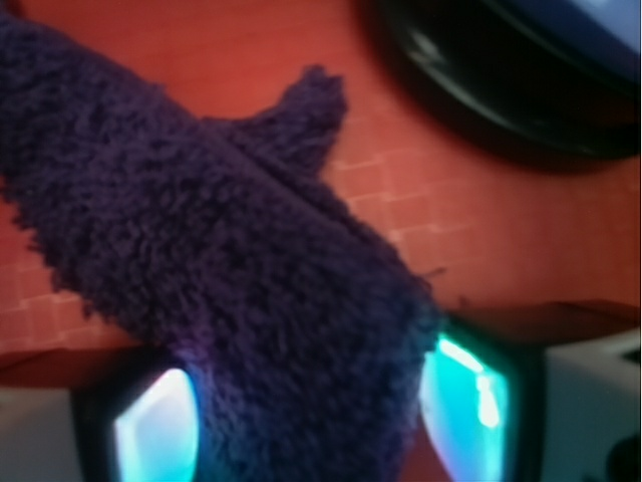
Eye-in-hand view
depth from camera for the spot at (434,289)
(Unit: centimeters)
6.8
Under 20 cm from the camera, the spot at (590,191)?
yes
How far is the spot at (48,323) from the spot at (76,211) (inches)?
1.0
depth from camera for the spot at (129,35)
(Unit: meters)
0.070
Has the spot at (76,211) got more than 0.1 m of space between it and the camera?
no
